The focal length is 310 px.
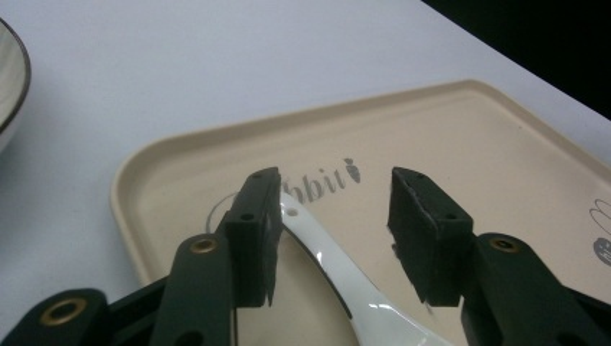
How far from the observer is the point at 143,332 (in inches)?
2.25

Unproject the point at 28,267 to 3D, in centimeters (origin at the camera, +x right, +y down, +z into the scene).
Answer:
(-9.8, 3.3, 10.9)

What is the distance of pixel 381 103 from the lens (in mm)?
250

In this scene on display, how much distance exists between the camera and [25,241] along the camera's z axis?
114mm

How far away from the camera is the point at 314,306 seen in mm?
129

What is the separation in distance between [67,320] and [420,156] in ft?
0.714

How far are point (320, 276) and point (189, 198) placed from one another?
6.9cm

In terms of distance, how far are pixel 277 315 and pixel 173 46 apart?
0.199 m

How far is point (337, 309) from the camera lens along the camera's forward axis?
0.431ft

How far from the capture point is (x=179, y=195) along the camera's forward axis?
14.3cm

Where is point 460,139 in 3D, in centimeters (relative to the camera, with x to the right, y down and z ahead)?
(13.1, -2.9, 26.4)

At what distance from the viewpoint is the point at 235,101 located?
0.678ft

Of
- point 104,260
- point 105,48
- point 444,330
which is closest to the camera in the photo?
point 104,260

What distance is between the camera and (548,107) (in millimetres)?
400

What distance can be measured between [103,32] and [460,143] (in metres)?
0.280

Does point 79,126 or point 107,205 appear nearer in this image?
point 107,205

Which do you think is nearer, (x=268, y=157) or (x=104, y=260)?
(x=104, y=260)
